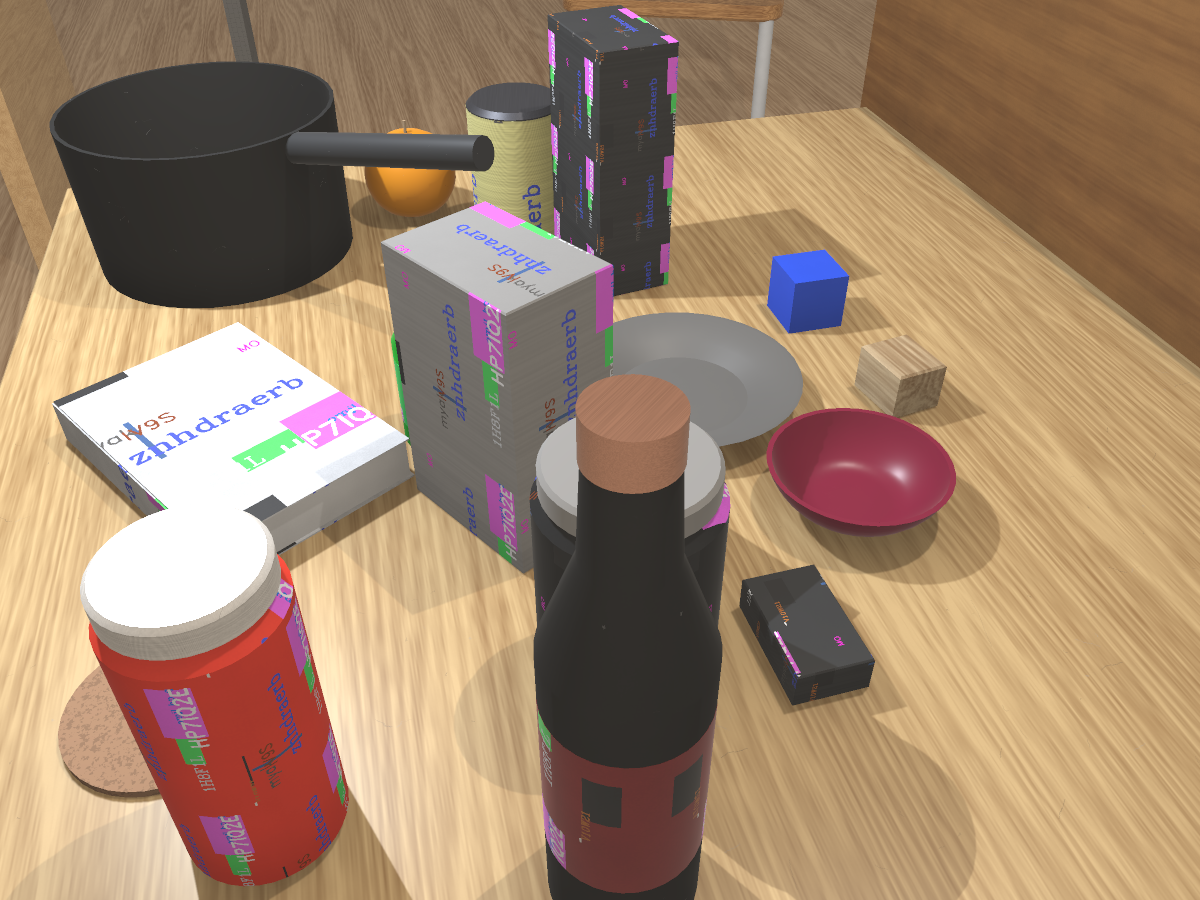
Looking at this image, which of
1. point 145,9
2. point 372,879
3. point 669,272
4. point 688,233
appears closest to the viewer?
point 372,879

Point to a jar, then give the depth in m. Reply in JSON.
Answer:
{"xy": [219, 688], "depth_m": 0.331}

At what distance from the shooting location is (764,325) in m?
0.735

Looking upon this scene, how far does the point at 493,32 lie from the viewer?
3.357m

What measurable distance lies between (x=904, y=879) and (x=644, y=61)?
504 mm

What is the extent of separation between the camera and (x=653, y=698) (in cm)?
30.0

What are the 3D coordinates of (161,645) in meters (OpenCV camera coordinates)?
(-0.135, 0.060, 0.317)

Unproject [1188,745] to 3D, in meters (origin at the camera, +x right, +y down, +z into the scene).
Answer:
(0.262, 0.132, 0.458)

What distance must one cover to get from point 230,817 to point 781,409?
0.387 meters

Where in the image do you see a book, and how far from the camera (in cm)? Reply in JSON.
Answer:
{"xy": [236, 436], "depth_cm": 58.9}

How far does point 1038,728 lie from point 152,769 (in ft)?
1.219

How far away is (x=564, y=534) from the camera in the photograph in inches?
15.83

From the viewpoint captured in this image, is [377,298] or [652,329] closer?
[652,329]

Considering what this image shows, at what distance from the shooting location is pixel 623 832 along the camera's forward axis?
0.339 m

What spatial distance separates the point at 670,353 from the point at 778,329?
0.088m

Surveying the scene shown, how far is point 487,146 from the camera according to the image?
0.640 meters

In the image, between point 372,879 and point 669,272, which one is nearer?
point 372,879

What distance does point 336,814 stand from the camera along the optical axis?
414 mm

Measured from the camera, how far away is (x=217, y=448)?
58.1 centimetres
